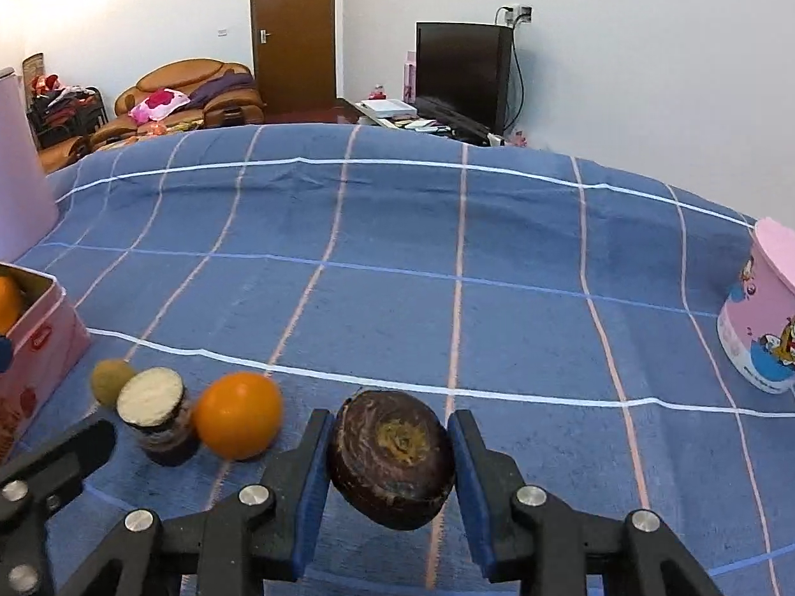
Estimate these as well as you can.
Input: I need the width of the dark round fruit. Round it.
Output: 4 cm.
Input: What's the depth to the orange at (x=236, y=416)? Round it.
Output: 14 cm.
Input: Give an estimate of the distance between the orange at (x=236, y=416) and the dark round fruit at (x=389, y=454). Round it.
Output: 7 cm.
